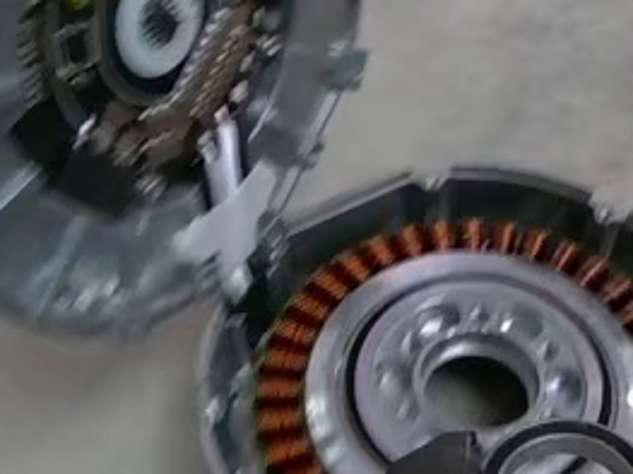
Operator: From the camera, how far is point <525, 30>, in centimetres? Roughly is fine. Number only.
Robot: 25
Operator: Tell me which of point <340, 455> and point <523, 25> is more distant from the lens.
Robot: point <523, 25>
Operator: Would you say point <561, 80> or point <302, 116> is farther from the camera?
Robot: point <561, 80>
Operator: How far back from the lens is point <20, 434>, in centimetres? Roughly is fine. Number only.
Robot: 19
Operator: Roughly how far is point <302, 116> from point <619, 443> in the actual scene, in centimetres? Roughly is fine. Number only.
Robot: 9
